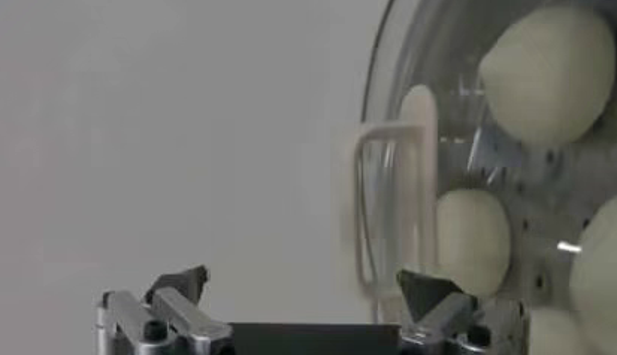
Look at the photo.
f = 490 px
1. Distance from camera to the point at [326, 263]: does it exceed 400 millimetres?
Yes.
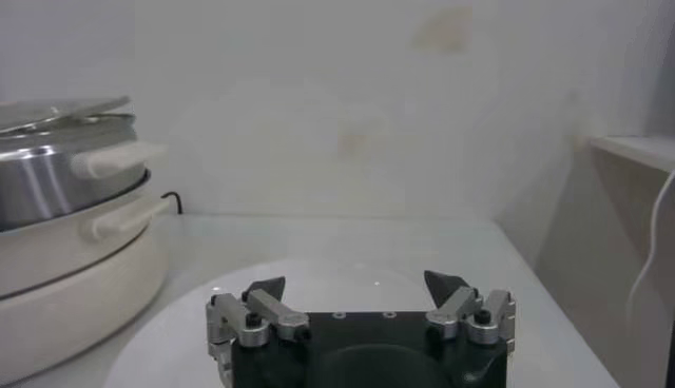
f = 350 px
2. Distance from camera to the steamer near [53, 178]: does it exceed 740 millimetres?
No.
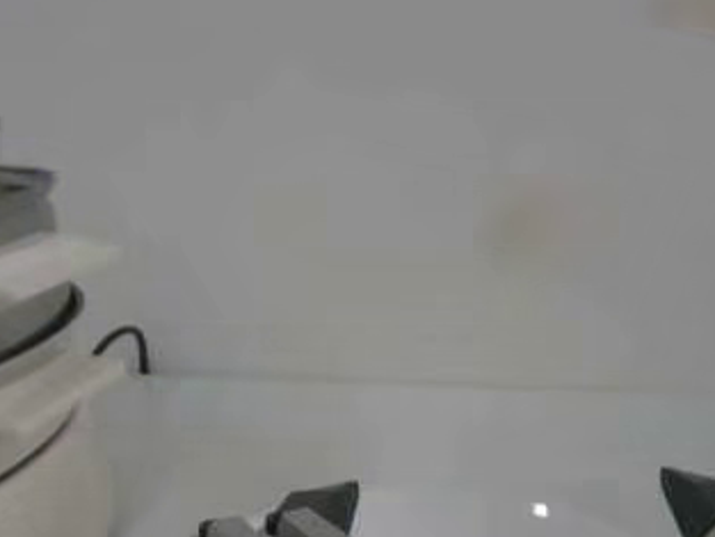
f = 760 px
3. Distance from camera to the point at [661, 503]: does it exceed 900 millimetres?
No.
